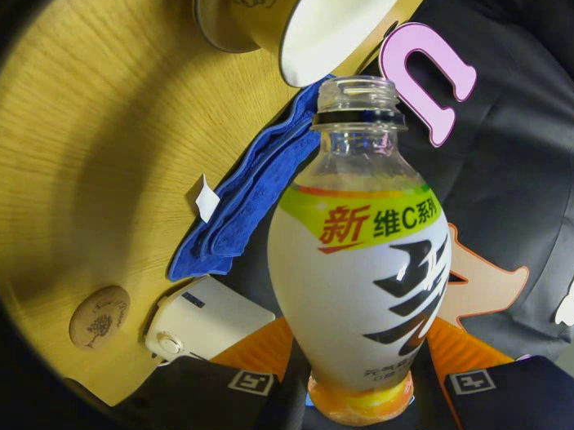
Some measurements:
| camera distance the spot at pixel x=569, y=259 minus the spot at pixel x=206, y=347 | 9.1 cm |
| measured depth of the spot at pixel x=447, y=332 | 8.7 cm |
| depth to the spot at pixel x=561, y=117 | 30.1 cm |
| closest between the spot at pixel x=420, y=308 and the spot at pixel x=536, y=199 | the spot at pixel x=420, y=308 |
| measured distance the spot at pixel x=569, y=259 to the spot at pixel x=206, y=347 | 83.4 cm |
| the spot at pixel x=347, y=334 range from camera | 6.6 cm |
